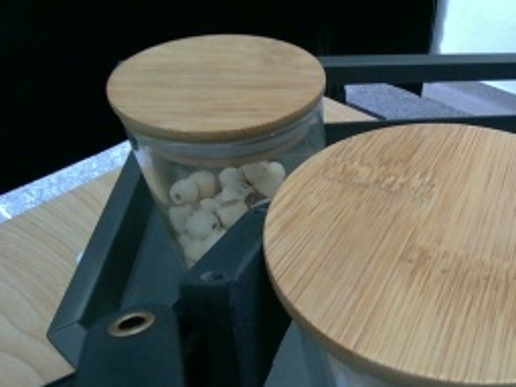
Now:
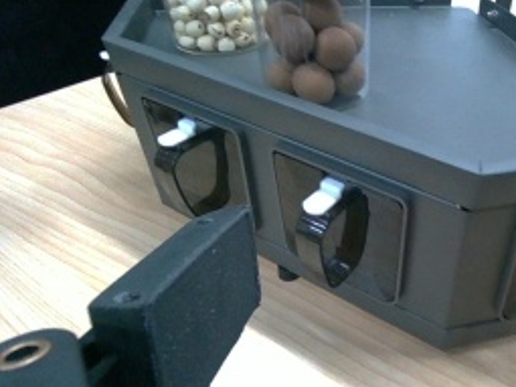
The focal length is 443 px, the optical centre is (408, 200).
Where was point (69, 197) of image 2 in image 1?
out of view
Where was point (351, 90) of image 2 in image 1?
out of view
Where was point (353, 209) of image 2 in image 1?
out of view
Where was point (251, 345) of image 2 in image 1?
out of view
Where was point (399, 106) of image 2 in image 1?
out of view
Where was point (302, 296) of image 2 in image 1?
out of view
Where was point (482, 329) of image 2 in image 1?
out of view
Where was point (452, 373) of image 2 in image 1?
out of view
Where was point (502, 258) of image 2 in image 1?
out of view
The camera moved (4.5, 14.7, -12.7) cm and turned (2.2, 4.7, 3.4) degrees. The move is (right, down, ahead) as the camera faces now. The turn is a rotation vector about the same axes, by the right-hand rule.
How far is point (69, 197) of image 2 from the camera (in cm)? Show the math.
Same point in image 1: out of view, so can't triangulate
Depth ≈ 30.2 cm
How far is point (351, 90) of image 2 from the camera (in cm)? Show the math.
Same point in image 1: out of view, so can't triangulate
Depth ≈ 22.0 cm
